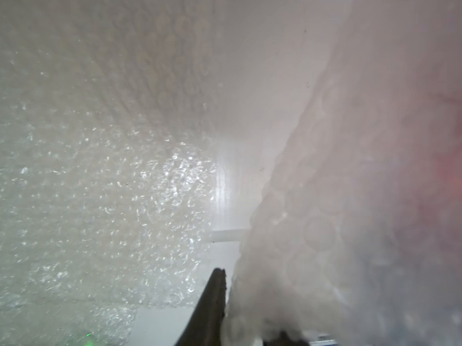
In the plane perpendicular to the gripper's axis, the tool must move to align with the bubble wrap @ (86, 83) by 3.8 inches left and 2.9 inches up.
From the viewpoint of this photo, the bubble wrap @ (86, 83) is 4.9 inches away.
